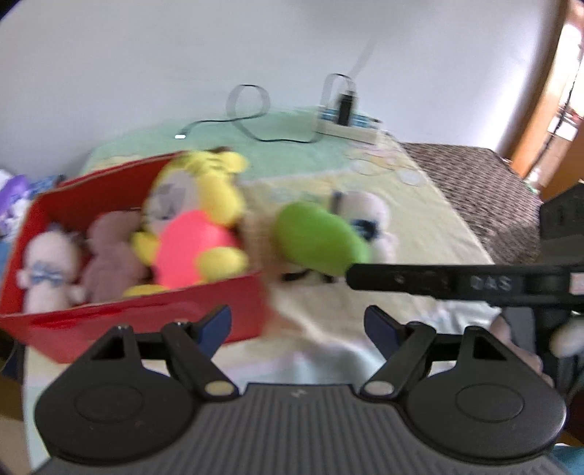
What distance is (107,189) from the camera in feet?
0.914

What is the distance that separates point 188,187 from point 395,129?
800 mm

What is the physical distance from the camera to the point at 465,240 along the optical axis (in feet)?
1.379

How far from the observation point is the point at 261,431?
43mm

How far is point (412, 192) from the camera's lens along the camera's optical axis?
0.489 metres

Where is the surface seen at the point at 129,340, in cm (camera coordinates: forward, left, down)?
(7.5, 5.9, 3.3)

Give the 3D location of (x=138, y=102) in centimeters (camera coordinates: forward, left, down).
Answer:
(51.7, 40.2, -34.6)

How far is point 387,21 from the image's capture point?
0.517m

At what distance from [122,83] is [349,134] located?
22.46 inches

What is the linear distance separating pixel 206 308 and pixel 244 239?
0.066 meters

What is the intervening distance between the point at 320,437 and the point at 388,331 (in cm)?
8.0

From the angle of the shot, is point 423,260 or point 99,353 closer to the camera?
point 99,353

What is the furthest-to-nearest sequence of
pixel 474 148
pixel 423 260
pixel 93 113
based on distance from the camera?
pixel 474 148 > pixel 93 113 > pixel 423 260

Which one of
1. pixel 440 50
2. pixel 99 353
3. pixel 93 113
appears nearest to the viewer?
pixel 99 353

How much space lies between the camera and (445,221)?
446mm

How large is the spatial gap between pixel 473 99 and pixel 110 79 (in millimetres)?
1179

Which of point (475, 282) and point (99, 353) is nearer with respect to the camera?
point (99, 353)

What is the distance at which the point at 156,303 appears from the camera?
0.181 m

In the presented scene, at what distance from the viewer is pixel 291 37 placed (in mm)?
515

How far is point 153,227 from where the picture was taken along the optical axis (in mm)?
249

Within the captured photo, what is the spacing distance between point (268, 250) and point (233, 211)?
0.492 ft

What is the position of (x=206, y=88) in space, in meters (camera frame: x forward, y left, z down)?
(0.560, 0.232, -0.377)

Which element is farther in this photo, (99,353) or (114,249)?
(114,249)
